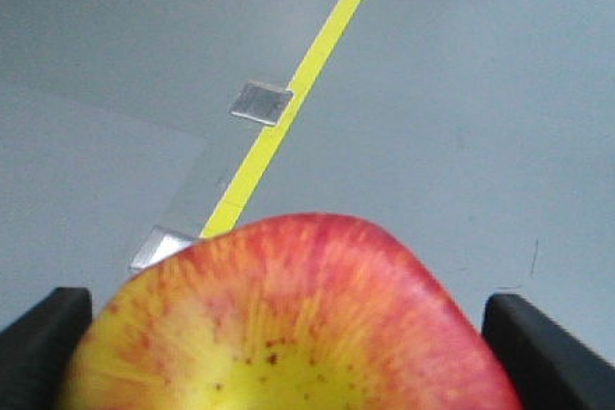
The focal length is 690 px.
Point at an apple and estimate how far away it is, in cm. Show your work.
Position in the image: (285, 375)
Endpoints: (67, 369), (502, 369)
Size in the image = 502 - 67 = 435 px
Physical size ~ 6.6 cm
Distance from the camera = focal length * physical size / size in the image = 690 * 6.6 / 435 = 10.5 cm
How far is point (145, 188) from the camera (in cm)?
147.0
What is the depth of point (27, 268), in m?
1.36
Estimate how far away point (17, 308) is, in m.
1.30
